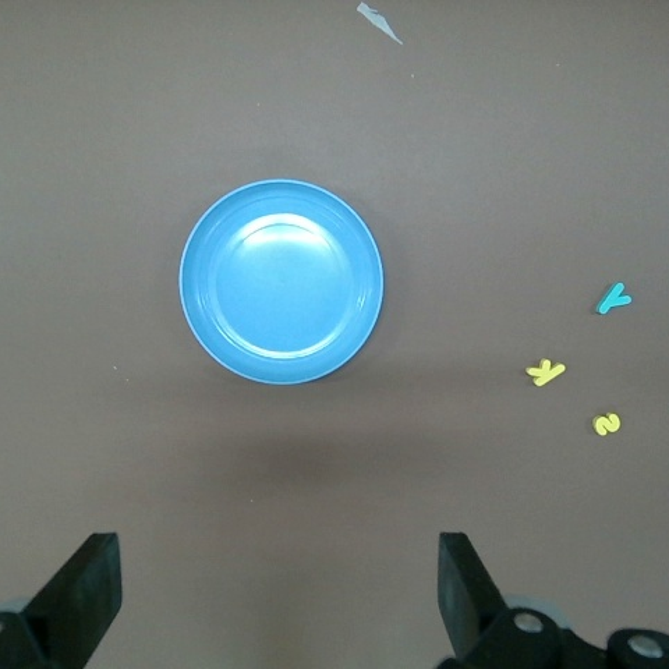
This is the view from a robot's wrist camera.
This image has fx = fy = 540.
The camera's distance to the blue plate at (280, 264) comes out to twenty-one inches.
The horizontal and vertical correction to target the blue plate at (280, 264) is one inch left and four inches up.
